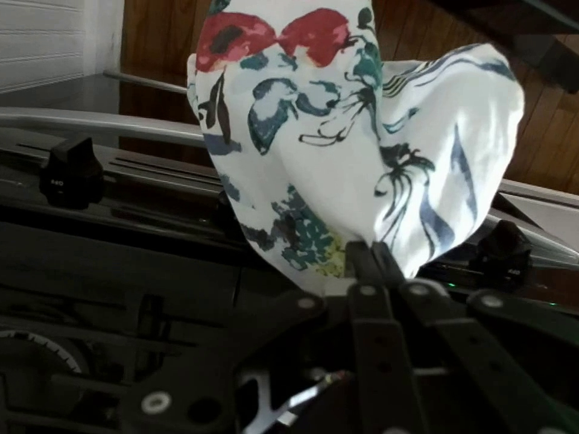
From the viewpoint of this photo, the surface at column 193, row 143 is 0.45 meters away.
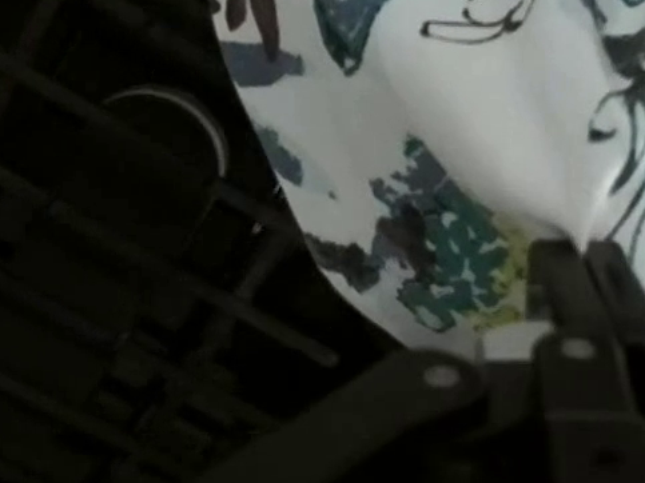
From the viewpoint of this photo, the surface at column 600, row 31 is 0.16 meters away.
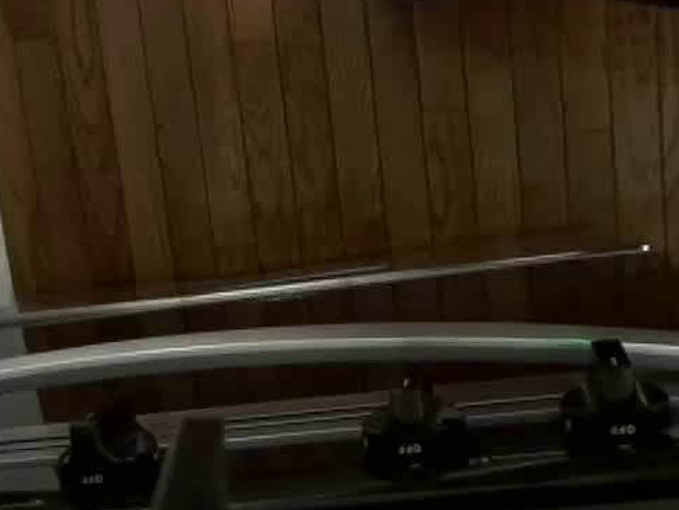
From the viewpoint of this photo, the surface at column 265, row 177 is 1.31 meters away.
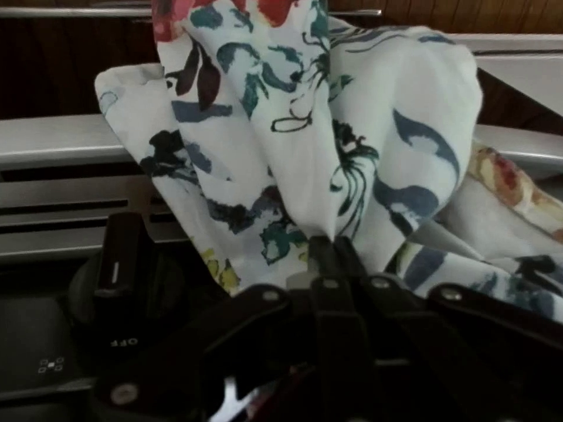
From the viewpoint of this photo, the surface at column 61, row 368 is 0.17 meters away.
